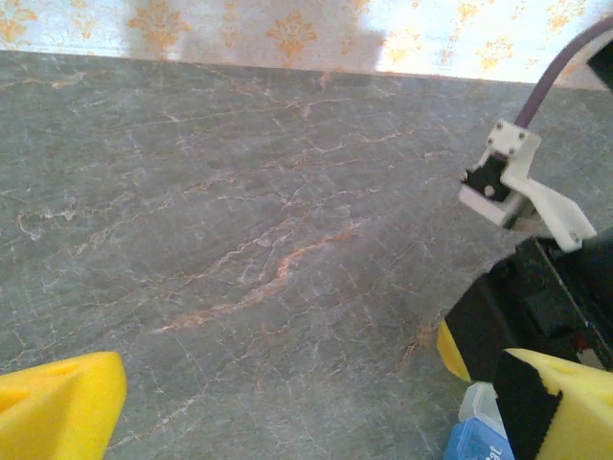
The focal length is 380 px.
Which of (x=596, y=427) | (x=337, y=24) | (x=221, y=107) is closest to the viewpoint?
(x=596, y=427)

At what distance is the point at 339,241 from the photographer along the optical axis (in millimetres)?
310

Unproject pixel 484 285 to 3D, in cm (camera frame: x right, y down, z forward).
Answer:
(9.6, 2.9, 19.8)

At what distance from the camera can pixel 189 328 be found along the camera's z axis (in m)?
0.243

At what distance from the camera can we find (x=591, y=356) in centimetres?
15.2

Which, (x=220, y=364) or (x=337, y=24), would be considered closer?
(x=220, y=364)

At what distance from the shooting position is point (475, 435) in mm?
215

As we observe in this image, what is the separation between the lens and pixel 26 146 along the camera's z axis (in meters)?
0.308

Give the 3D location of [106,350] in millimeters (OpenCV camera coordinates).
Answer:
(-118, 72, 225)

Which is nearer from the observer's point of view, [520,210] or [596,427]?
[596,427]

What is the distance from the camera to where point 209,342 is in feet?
0.790

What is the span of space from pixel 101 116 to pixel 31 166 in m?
0.078

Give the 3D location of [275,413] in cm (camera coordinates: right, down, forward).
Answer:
(-1.6, 10.8, 22.3)

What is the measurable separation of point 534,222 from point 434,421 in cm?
13.8

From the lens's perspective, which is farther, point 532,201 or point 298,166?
point 298,166

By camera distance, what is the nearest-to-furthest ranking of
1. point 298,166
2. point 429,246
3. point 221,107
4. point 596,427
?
1. point 596,427
2. point 429,246
3. point 298,166
4. point 221,107

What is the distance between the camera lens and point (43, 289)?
24.0 cm

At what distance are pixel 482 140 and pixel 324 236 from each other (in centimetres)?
26.0

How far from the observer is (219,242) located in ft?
0.942

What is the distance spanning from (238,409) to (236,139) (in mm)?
240

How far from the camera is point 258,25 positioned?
0.414m

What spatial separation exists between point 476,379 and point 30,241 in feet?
0.971

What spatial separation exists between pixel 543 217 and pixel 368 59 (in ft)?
1.176
